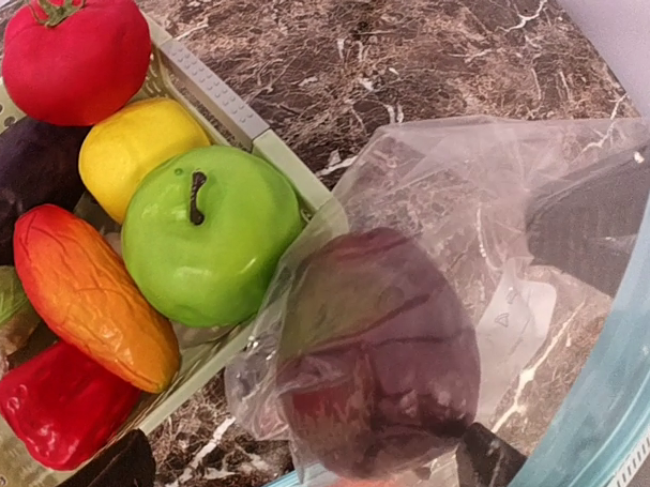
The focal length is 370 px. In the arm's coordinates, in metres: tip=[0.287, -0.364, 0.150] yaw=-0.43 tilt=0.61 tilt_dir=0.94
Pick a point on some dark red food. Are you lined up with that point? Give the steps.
Dark red food: at (379, 375)
Spot straight below the gripper: (305, 448)
Offset right in the image ≈ 0.014 m
Offset up in the image ≈ 0.025 m
Image right, in the arm's axes = (cos(yaw), sin(yaw)) = (cos(-0.43), sin(-0.43)) = (0.909, -0.417)
Image up, in the arm's axes = (-sin(yaw), cos(yaw)) = (0.417, 0.909)
Move = offset right × image right + offset up × image up = 0.014 × (0.909, -0.417) + 0.025 × (0.417, 0.909) = (0.023, 0.017) m
Goal = tip + move = (0.287, -0.364) + (0.023, 0.017) = (0.310, -0.347) m
Distance to move = √(0.023² + 0.017²) = 0.029 m
Lined up (within 0.02 m)? 0.029 ≥ 0.02, so no
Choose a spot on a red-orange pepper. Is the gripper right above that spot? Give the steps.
Red-orange pepper: at (61, 401)
Spot straight below the gripper: (305, 448)
Offset right in the image ≈ -0.114 m
Offset up in the image ≈ -0.005 m, after correcting for the viewing angle (in raw pixels, the point is above the landing spot)
Image right, in the arm's axes = (cos(yaw), sin(yaw)) = (cos(-0.43), sin(-0.43)) = (0.909, -0.417)
Image up, in the arm's axes = (-sin(yaw), cos(yaw)) = (0.417, 0.909)
Move = offset right × image right + offset up × image up = -0.114 × (0.909, -0.417) + (-0.005) × (0.417, 0.909) = (-0.106, 0.043) m
Goal = tip + move = (0.287, -0.364) + (-0.106, 0.043) = (0.181, -0.321) m
Distance to move = √((-0.106)² + 0.043²) = 0.114 m
Lined up (within 0.02 m)? 0.114 ≥ 0.02, so no
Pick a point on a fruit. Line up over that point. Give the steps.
Fruit: at (201, 256)
Spot straight below the gripper: (305, 448)
Offset right in the image ≈ -0.032 m
Offset up in the image ≈ 0.061 m
Image right, in the arm's axes = (cos(yaw), sin(yaw)) = (cos(-0.43), sin(-0.43)) = (0.909, -0.417)
Image up, in the arm's axes = (-sin(yaw), cos(yaw)) = (0.417, 0.909)
Move = offset right × image right + offset up × image up = -0.032 × (0.909, -0.417) + 0.061 × (0.417, 0.909) = (-0.004, 0.069) m
Goal = tip + move = (0.287, -0.364) + (-0.004, 0.069) = (0.283, -0.295) m
Distance to move = √((-0.004)² + 0.069²) = 0.069 m
Lined up already (within 0.02 m)? 0.069 ≥ 0.02, so no
